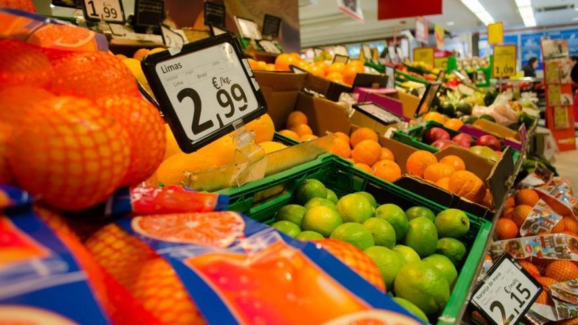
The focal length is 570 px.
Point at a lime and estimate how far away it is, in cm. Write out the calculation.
Position in the image: (422, 286)
Edge pixels: (401, 269), (444, 304)
Size in the image = √((444 − 401)² + (304 − 269)²) = 55 px
Real size ≈ 6.1 cm
Depth = focal length × real size ÷ size in the image = 570 × 6.1 ÷ 55 = 63.2 cm
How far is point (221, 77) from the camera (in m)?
0.709
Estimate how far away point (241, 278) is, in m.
0.405
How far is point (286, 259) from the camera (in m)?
0.423
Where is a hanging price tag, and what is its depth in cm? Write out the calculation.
Position in the image: (203, 89)
Edge pixels: (142, 63), (264, 113)
Size in the image = √((264 − 142)² + (113 − 63)²) = 132 px
Real size ≈ 15.9 cm
Depth = focal length × real size ÷ size in the image = 570 × 15.9 ÷ 132 = 68.7 cm
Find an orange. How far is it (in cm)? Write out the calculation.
Position in the image: (69, 153)
Edge pixels: (13, 146), (129, 162)
Size in the image = √((129 − 13)² + (162 − 146)²) = 117 px
Real size ≈ 8.3 cm
Depth = focal length × real size ÷ size in the image = 570 × 8.3 ÷ 117 = 40.4 cm
